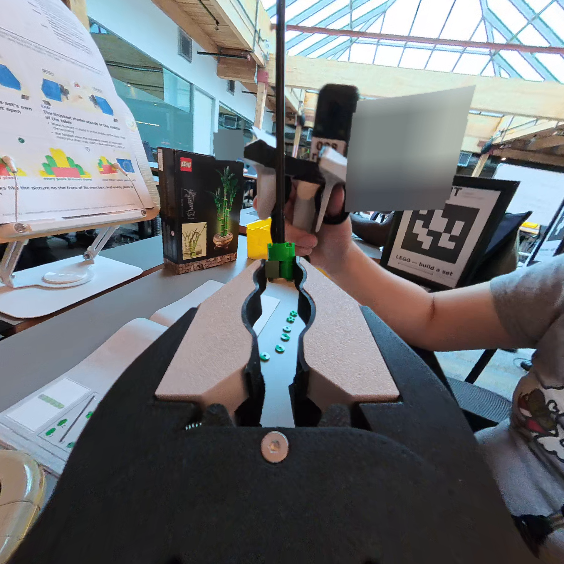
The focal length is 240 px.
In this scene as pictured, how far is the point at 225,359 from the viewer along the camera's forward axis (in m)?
0.07

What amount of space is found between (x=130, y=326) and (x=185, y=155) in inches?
13.23

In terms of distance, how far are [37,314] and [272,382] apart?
1.209 ft

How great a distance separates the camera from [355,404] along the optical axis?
6.3cm

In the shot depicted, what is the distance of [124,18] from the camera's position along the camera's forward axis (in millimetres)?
3682

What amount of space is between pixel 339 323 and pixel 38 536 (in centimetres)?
8.4

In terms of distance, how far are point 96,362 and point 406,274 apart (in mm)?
786

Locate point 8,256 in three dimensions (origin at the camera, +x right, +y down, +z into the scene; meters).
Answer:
(-0.413, -0.039, 0.357)

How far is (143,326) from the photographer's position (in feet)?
1.15

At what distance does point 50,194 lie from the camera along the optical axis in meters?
0.34

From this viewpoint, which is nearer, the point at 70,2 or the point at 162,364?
the point at 162,364

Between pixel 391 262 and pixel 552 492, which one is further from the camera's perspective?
pixel 391 262

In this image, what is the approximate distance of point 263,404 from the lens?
0.29m

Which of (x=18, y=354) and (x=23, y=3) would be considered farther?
(x=23, y=3)

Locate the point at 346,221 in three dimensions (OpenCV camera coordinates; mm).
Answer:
(76, -71, 282)

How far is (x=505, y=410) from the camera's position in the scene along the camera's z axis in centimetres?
47.9

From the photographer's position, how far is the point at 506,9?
4.54 m
